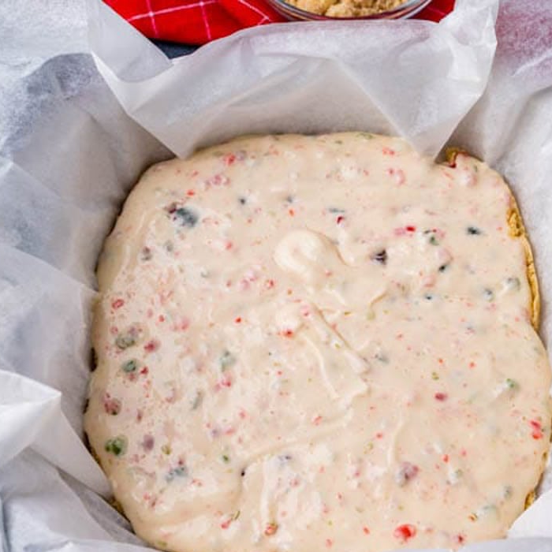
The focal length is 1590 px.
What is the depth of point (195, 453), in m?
0.68
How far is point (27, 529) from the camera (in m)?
0.63
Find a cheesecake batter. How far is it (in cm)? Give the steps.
Position in the image: (320, 353)
Edge pixels: (93, 345), (547, 360)
Size in pixels = √((547 − 93)² + (360 − 345)²) = 454 px
Physical size ≈ 20.0 cm
Distance = focal length × physical size / size in pixels = 1590 × 20.0 / 454 = 70.0 cm
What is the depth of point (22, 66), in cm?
70.8
